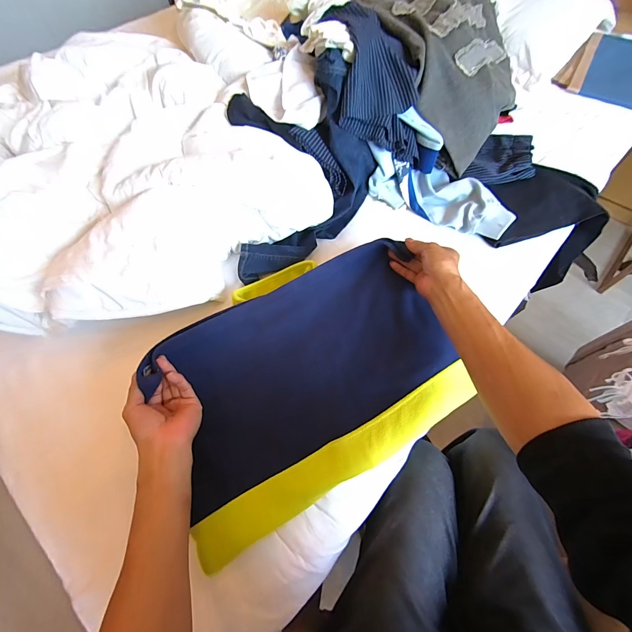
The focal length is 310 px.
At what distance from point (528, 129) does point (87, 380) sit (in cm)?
117.3

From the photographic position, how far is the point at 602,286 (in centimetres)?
122.0

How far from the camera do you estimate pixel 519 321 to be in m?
1.206

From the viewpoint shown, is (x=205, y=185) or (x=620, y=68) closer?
(x=205, y=185)

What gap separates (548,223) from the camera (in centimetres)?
68.4

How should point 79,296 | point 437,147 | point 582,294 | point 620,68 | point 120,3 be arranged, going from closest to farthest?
point 79,296, point 437,147, point 620,68, point 582,294, point 120,3

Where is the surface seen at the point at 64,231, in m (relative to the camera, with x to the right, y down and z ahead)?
(-0.486, -0.164, 0.609)

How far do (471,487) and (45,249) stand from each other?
2.765 feet

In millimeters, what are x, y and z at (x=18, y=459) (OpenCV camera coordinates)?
(-466, 224, 493)

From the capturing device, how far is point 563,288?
1.199 m

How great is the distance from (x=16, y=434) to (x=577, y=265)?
1782 millimetres

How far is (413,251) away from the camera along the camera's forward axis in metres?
0.519

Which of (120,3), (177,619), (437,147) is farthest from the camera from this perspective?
(120,3)

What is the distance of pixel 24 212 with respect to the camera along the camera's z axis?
57.7 cm

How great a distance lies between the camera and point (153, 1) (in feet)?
5.824

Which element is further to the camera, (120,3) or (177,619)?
(120,3)

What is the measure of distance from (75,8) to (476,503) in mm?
2644

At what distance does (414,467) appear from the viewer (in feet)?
1.571

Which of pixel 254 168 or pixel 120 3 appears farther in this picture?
pixel 120 3

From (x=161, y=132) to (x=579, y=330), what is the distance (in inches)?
59.20

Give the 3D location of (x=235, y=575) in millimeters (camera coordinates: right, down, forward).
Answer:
(-108, 348, 415)

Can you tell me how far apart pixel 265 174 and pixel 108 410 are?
0.501 m

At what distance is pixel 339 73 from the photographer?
595 millimetres
